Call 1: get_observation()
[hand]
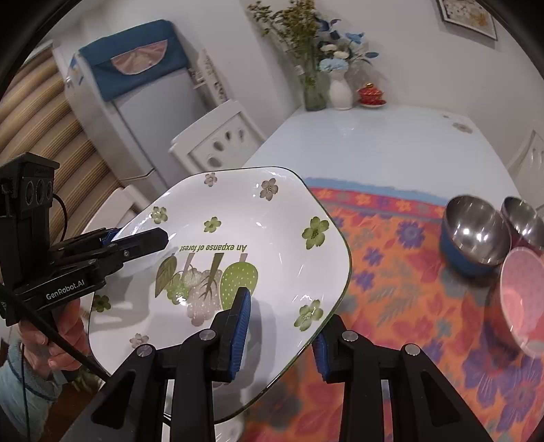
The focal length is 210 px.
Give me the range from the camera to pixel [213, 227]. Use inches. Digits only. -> 6.7
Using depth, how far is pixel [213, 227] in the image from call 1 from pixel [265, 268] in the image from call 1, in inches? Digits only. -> 2.5
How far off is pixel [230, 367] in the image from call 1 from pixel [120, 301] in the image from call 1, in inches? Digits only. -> 5.2
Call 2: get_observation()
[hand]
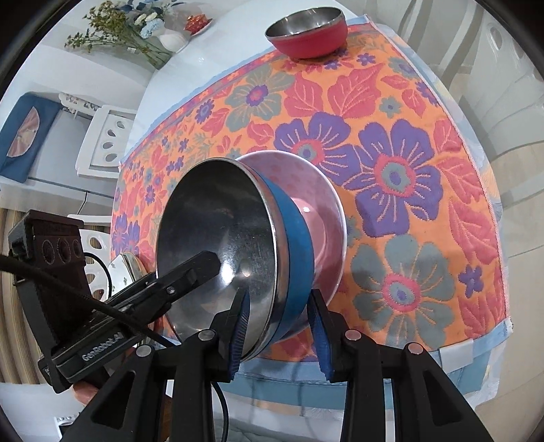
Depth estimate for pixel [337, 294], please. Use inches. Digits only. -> 7.0
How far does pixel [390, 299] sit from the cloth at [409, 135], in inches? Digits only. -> 6.2
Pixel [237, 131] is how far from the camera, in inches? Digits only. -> 11.2
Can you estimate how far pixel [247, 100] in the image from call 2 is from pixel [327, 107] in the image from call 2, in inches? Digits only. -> 5.4
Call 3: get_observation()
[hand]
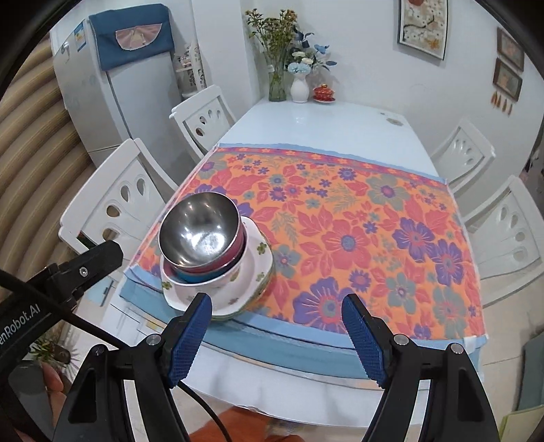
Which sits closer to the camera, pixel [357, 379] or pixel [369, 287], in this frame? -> pixel [357, 379]
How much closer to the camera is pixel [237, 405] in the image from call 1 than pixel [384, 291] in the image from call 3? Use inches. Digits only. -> 9.4
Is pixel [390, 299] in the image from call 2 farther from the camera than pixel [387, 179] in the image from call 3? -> no
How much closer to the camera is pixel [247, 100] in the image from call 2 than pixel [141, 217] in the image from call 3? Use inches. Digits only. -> 8.9
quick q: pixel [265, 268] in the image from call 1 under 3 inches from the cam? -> no
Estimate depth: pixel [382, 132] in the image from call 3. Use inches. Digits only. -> 28.2
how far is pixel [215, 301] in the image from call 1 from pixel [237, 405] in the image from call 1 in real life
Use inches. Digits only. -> 2.8
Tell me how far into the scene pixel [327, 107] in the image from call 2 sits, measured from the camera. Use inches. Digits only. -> 8.7
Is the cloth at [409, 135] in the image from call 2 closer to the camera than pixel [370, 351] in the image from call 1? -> no
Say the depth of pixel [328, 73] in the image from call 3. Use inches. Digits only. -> 34.2
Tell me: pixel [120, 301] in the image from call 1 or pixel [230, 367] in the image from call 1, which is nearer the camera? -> pixel [230, 367] in the image from call 1
